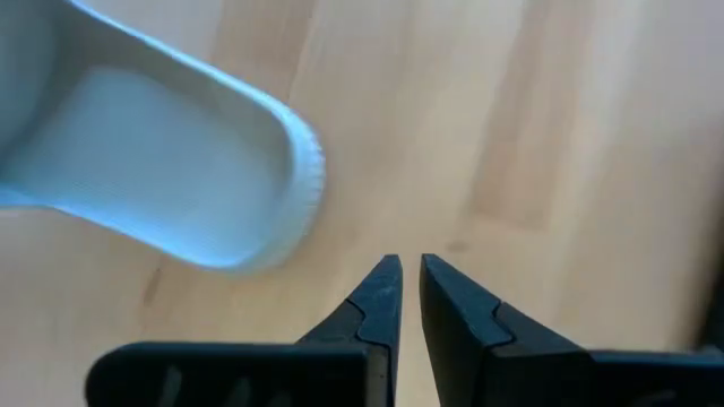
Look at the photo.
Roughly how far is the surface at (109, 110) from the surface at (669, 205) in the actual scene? Roughly 25.9 cm in a straight line.
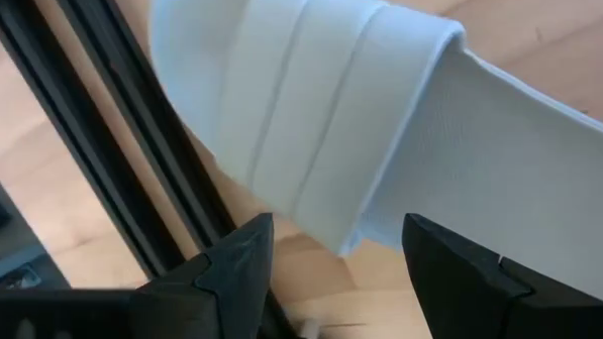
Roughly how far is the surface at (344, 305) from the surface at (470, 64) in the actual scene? Roughly 16.2 cm in a straight line.
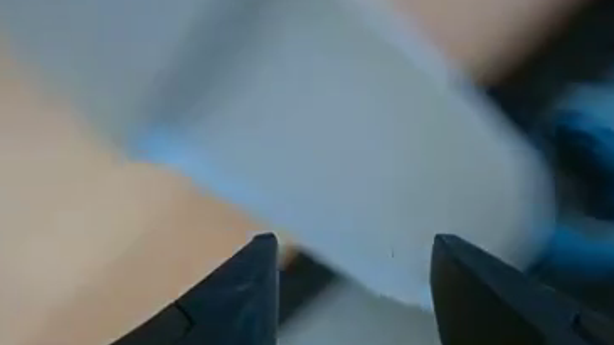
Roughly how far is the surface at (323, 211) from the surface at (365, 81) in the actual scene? Roughly 5.5 cm in a straight line.
